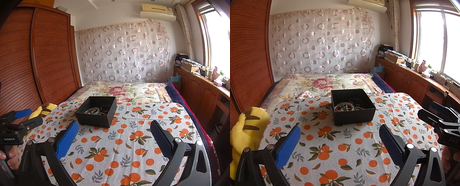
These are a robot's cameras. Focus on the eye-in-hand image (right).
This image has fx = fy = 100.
[request] What distance is the bed @ (324, 84) from the camera at? Reply in plain English.
[reply] The camera is separated from the bed @ (324, 84) by 1169 millimeters.
[request] From this vantage point, how far off is the open black box @ (353, 111)? Reply in plain English.
[reply] The open black box @ (353, 111) is at a depth of 269 millimeters.
[request] camera to the orange-print cloth @ (340, 149) longer than camera to pixel (377, 51)?
[reply] no
[request] Note to self: check how much farther pixel (307, 140) is from the camera than pixel (290, 138). Reply in plain English.
[reply] Along the optical axis, pixel (307, 140) is offset behind pixel (290, 138) by 154 millimeters.
[request] Which is nearest the camera out of pixel (351, 143) and pixel (287, 143)? Reply in plain English.
[reply] Comparing pixel (351, 143) with pixel (287, 143), the nearer to the camera is pixel (287, 143).
[request] Checking: how far is pixel (411, 55) from my camera right now? Reply in plain English.
[reply] Looking through the camera, pixel (411, 55) is about 1582 millimeters away.
[request] Based on this photo, what's the distance between the bed @ (324, 84) and the orange-print cloth @ (340, 149)? Reply in plain English.
[reply] The Euclidean distance from the bed @ (324, 84) to the orange-print cloth @ (340, 149) measures 1012 millimeters.
[request] How far from the camera would you say pixel (306, 31) is? Reply in plain English.
[reply] The camera is separated from pixel (306, 31) by 1617 millimeters.
